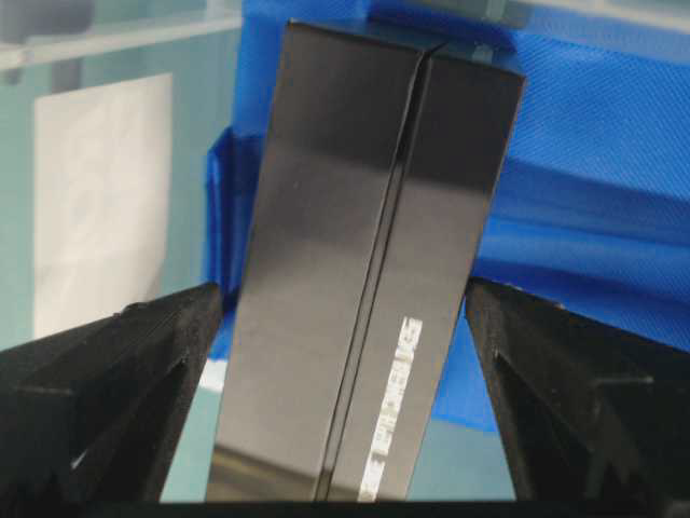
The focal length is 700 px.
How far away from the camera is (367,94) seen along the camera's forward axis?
5.80 inches

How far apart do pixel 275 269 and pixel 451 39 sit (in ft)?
0.273

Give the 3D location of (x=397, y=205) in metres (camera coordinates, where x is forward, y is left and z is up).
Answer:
(0.155, -0.013, 0.015)

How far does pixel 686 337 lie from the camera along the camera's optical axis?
233 millimetres

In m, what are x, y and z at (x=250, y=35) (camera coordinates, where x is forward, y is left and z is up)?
(0.214, 0.028, 0.072)

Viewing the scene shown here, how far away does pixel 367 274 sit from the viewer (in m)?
0.161

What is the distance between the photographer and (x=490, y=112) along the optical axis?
0.144m

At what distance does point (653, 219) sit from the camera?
222mm

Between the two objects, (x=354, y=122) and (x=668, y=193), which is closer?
(x=354, y=122)

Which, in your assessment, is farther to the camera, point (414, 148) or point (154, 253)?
point (154, 253)

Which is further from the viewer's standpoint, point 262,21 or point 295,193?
point 262,21

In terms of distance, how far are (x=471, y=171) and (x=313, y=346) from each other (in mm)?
57

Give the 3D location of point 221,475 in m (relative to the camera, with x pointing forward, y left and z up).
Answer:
(0.188, 0.032, -0.055)

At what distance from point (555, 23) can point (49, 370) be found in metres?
0.173

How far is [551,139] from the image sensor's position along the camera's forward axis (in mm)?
219

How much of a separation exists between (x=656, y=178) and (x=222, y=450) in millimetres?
153

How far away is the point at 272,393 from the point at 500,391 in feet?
0.205

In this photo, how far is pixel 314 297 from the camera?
0.544 ft

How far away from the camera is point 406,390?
169 mm

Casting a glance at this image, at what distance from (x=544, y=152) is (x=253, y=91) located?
0.094 meters

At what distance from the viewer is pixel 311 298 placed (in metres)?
0.166
